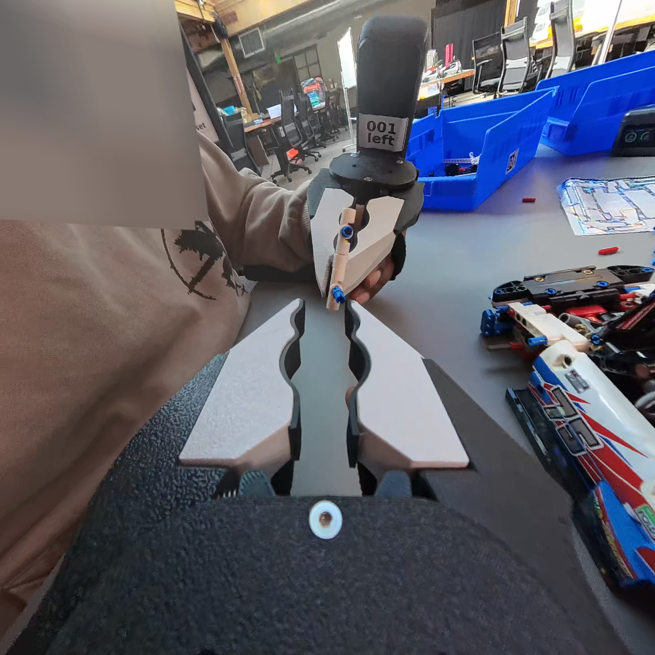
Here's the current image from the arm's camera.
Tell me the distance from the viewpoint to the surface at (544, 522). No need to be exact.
5 cm
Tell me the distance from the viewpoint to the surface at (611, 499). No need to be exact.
12 cm
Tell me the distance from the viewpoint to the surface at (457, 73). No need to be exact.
218 cm
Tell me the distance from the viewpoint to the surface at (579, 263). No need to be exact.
27 cm
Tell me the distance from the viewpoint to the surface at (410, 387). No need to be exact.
8 cm
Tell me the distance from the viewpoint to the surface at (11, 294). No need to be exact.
15 cm
